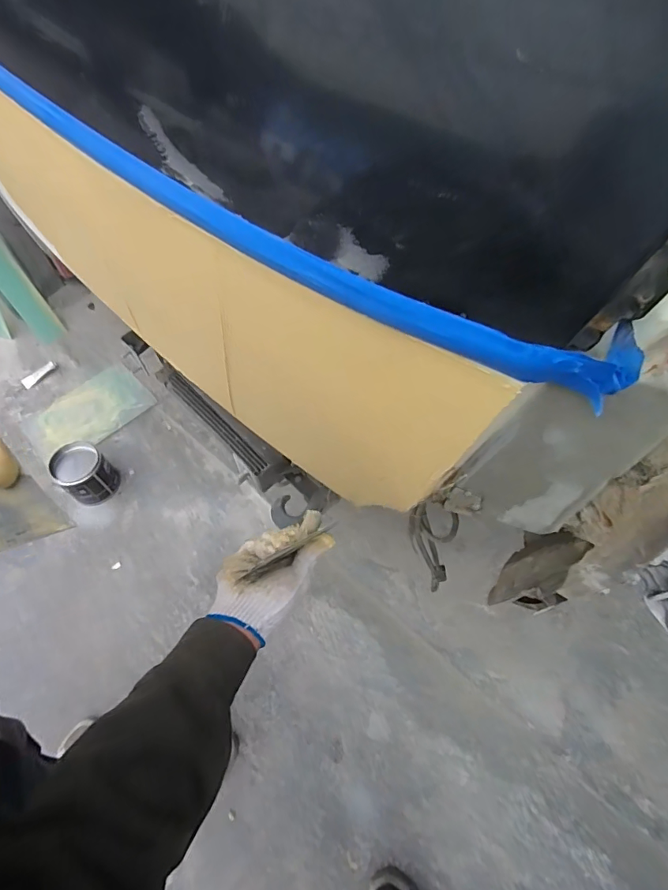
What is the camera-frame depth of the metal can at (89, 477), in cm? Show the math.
Opposite edges: (59, 448), (109, 499)
Real size across the view ≈ 22.8 cm
Apparent size = √((109 - 59)² + (499 - 448)²) = 71 px
Focal length ≈ 460 px
Distance from the camera = focal length × real size / apparent size = 460 × 22.8 / 71 = 147.7 cm
